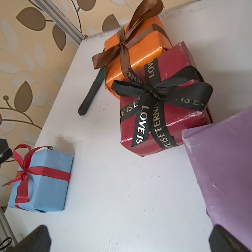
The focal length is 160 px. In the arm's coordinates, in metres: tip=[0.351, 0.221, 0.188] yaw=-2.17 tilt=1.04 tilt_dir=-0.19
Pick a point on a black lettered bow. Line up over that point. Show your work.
Black lettered bow: at (158, 91)
Where the gripper would land: (200, 230)
Error right in the image ≈ -0.011 m
Error up in the image ≈ 0.178 m
Image right, in the arm's axes = (cos(yaw), sin(yaw)) = (cos(-2.17), sin(-2.17)) = (-0.564, -0.826)
Image up, in the arm's axes = (-sin(yaw), cos(yaw)) = (0.826, -0.564)
Move = error right · image right + error up · image up = -0.011 · (-0.564, -0.826) + 0.178 · (0.826, -0.564) = (0.153, -0.091) m
Goal = tip + move = (0.351, 0.221) + (0.153, -0.091) = (0.504, 0.130) m
Length of the move = √(0.153² + (-0.091)²) = 0.178 m
Lined up already (within 0.02 m)? 0.178 ≥ 0.02, so no
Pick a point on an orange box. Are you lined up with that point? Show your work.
Orange box: at (142, 50)
Where the gripper would land: (200, 230)
Error right in the image ≈ -0.033 m
Error up in the image ≈ 0.281 m
Image right, in the arm's axes = (cos(yaw), sin(yaw)) = (cos(-2.17), sin(-2.17)) = (-0.564, -0.826)
Image up, in the arm's axes = (-sin(yaw), cos(yaw)) = (0.826, -0.564)
Move = error right · image right + error up · image up = -0.033 · (-0.564, -0.826) + 0.281 · (0.826, -0.564) = (0.251, -0.131) m
Goal = tip + move = (0.351, 0.221) + (0.251, -0.131) = (0.602, 0.090) m
Length of the move = √(0.251² + (-0.131)²) = 0.283 m
Lined up (within 0.02 m)? 0.283 ≥ 0.02, so no
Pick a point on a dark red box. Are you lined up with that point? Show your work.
Dark red box: at (192, 119)
Where the gripper would land: (200, 230)
Error right in the image ≈ 0.029 m (measured parallel to the ground, though from here the point appears left of the landing spot)
Error up in the image ≈ 0.123 m
Image right, in the arm's axes = (cos(yaw), sin(yaw)) = (cos(-2.17), sin(-2.17)) = (-0.564, -0.826)
Image up, in the arm's axes = (-sin(yaw), cos(yaw)) = (0.826, -0.564)
Move = error right · image right + error up · image up = 0.029 · (-0.564, -0.826) + 0.123 · (0.826, -0.564) = (0.085, -0.093) m
Goal = tip + move = (0.351, 0.221) + (0.085, -0.093) = (0.436, 0.128) m
Length of the move = √(0.085² + (-0.093)²) = 0.126 m
Lined up (within 0.02 m)? 0.126 ≥ 0.02, so no
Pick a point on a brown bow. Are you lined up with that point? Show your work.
Brown bow: at (123, 43)
Where the gripper would land: (200, 230)
Error right in the image ≈ -0.076 m
Error up in the image ≈ 0.329 m
Image right, in the arm's axes = (cos(yaw), sin(yaw)) = (cos(-2.17), sin(-2.17)) = (-0.564, -0.826)
Image up, in the arm's axes = (-sin(yaw), cos(yaw)) = (0.826, -0.564)
Move = error right · image right + error up · image up = -0.076 · (-0.564, -0.826) + 0.329 · (0.826, -0.564) = (0.315, -0.123) m
Goal = tip + move = (0.351, 0.221) + (0.315, -0.123) = (0.666, 0.098) m
Length of the move = √(0.315² + (-0.123)²) = 0.338 m
Lined up (within 0.02 m)? 0.338 ≥ 0.02, so no
